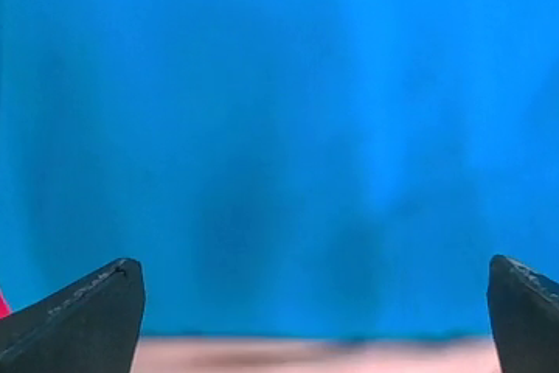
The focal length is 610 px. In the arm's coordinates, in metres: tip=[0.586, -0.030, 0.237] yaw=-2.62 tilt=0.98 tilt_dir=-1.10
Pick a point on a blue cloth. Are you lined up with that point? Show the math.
Blue cloth: at (312, 67)
Going straight down, the gripper lands at: (306, 268)
Gap right in the image ~ 0.002 m
Gap up in the image ~ 0.064 m
Image right, in the arm's axes = (cos(yaw), sin(yaw)) = (cos(-2.62), sin(-2.62)) = (-0.867, -0.498)
Image up, in the arm's axes = (-sin(yaw), cos(yaw)) = (0.498, -0.867)
Move = gap right * image right + gap up * image up = 0.002 * (-0.867, -0.498) + 0.064 * (0.498, -0.867) = (0.030, -0.056) m
New position = tip + move = (0.586, -0.030) + (0.030, -0.056) = (0.616, -0.086) m
Length of the move = sqrt(0.030**2 + (-0.056)**2) = 0.064 m
Lined up (within 0.02 m)? 0.064 >= 0.02, so no
